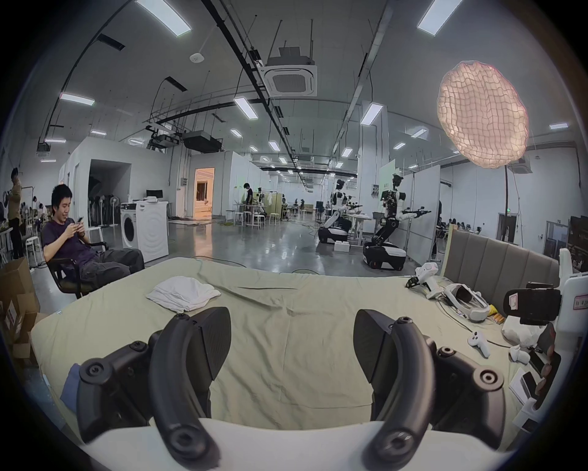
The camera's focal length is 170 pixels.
closest to lens, the spot at pixel (427,248) or the shirt near (182,293): shirt near (182,293)
camera depth of the spot at pixel (153,164) (metres): 4.89
lens-to-spot at pixel (271,256) distance (metres): 2.85
the shirt near (182,293) ↔ the spot at pixel (296,120) distance (metres): 7.40
Euclidean distance the spot at pixel (427,248) to the spot at pixel (320,388) (metres): 2.98
the spot at pixel (425,136) distance from viewpoint (metres): 5.01
range the spot at pixel (315,173) to the spot at pixel (425,136) (metres): 5.14
camera depth of the spot at pixel (315,173) (metres): 6.77
